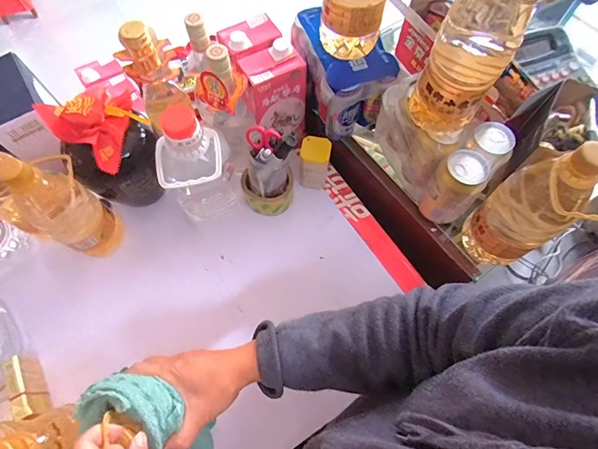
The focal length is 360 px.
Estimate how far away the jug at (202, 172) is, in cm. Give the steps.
Edge pixels: (184, 105), (204, 225)
Real size: about 18.7 cm
Size in the image = sqrt((204 - 184)^2 + (225 - 105)^2) = 122 px
Depth = focal length * real size / size in the image = 360 * 18.7 / 122 = 55.2 cm
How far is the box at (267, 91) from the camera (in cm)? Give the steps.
Edge pixels: (271, 45), (298, 144)
Real size: about 17.4 cm
Size in the image = sqrt((298 - 271)^2 + (144 - 45)^2) = 103 px
Depth = focal length * real size / size in the image = 360 * 17.4 / 103 = 60.8 cm
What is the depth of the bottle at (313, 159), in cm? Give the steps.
Edge pixels: (317, 136), (309, 188)
Real size: about 9.4 cm
Size in the image = sqrt((317 - 309)^2 + (188 - 136)^2) = 53 px
Depth = focal length * real size / size in the image = 360 * 9.4 / 53 = 63.8 cm
